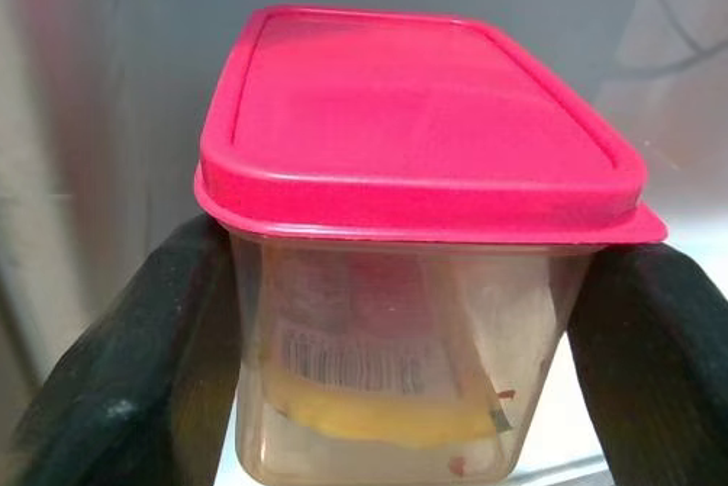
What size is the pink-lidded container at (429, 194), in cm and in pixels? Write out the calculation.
Actual size ≈ 11.1 cm
Opposite edges: (424, 15), (437, 482)
Size in the image = √((437 − 424)² + (482 − 15)²) = 467 px
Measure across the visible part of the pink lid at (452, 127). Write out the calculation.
Actual size ≈ 6.6 cm
Opposite edges: (207, 118), (616, 134)
Size in the image = √((616 − 207)² + (134 − 118)²) = 409 px
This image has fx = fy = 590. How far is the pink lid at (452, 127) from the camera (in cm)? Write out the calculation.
Distance = focal length × actual size / size in the image = 590 × 6.6 / 409 = 9.5 cm
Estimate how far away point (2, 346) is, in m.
0.112
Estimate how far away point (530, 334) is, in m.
0.095
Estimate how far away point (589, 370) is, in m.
0.090
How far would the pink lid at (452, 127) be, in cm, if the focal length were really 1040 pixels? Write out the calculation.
Distance = focal length × actual size / size in the image = 1040 × 6.6 / 409 = 16.8 cm
